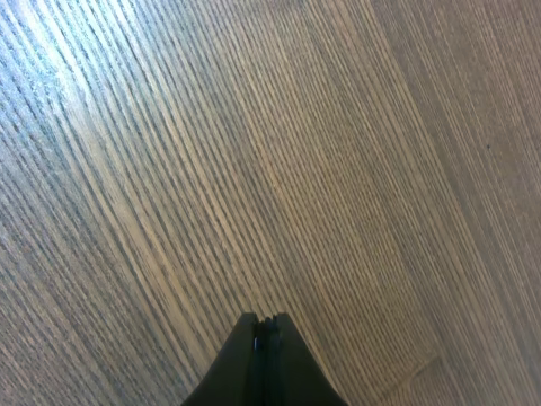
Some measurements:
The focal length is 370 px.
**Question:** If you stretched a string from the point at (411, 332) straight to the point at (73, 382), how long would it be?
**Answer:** 135 millimetres or so.

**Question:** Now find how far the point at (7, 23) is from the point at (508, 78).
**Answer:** The distance is about 224 millimetres.

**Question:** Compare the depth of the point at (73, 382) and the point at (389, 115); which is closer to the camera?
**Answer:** That's the point at (73, 382).

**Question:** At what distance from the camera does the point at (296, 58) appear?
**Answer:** About 144 millimetres.

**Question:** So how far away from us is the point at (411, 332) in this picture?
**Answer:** It's about 163 millimetres away.

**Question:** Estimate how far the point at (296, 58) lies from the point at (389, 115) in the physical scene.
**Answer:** Estimated: 49 millimetres.

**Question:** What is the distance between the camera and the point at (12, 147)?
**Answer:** I'd estimate 106 millimetres.

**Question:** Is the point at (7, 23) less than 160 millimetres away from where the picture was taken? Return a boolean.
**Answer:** true

